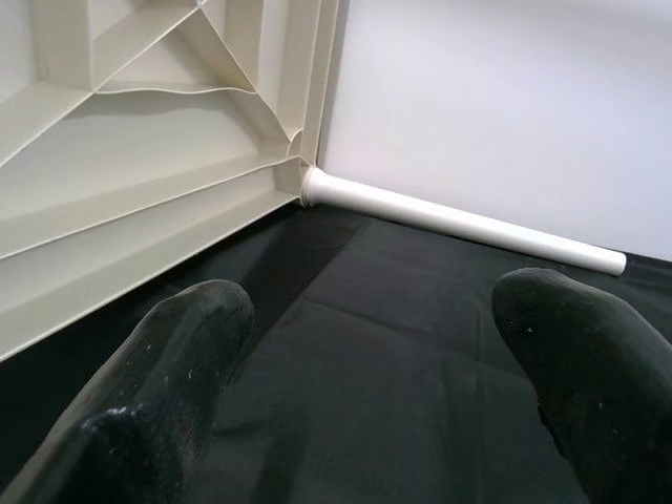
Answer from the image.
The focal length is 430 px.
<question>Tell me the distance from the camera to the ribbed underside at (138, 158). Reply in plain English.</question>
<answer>270 millimeters.</answer>
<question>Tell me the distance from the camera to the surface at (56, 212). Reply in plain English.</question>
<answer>221 millimeters.</answer>
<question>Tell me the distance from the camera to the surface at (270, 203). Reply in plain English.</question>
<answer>460 millimeters.</answer>
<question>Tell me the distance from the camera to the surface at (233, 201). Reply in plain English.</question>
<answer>396 millimeters.</answer>
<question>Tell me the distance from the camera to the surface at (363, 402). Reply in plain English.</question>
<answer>206 millimeters.</answer>
